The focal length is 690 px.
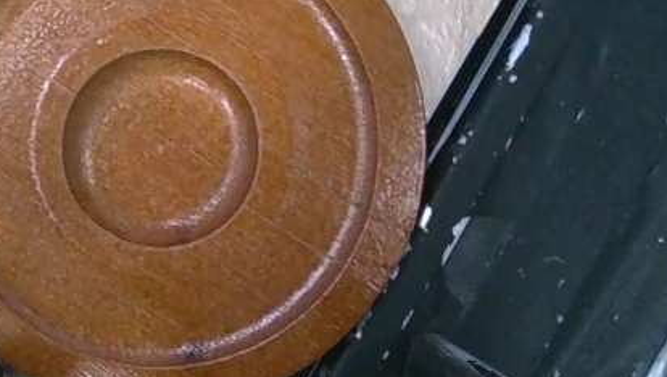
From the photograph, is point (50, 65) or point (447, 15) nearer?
point (50, 65)

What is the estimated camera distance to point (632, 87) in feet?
0.532

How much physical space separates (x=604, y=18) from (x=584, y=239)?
49 mm

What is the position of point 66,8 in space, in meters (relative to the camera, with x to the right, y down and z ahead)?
(-0.054, -0.036, 0.135)

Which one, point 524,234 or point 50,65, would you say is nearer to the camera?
point 50,65

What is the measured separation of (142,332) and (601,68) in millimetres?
114

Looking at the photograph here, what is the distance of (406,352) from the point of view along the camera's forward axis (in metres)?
0.152

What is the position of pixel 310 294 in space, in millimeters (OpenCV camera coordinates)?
(-5, 22, 142)

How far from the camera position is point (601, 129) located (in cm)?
16.1

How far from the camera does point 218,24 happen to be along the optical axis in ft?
0.459

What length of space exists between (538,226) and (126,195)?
0.089 m

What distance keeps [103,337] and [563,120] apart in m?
0.109

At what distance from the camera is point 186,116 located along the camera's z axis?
140 millimetres

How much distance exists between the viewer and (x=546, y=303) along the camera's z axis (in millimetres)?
157

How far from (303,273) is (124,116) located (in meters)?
0.049

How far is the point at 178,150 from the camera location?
14.0 centimetres

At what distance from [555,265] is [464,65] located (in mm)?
48

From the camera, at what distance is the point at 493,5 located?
162mm

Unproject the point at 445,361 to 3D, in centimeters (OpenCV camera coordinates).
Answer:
(2.0, 3.2, 13.0)

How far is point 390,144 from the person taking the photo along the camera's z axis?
0.146m
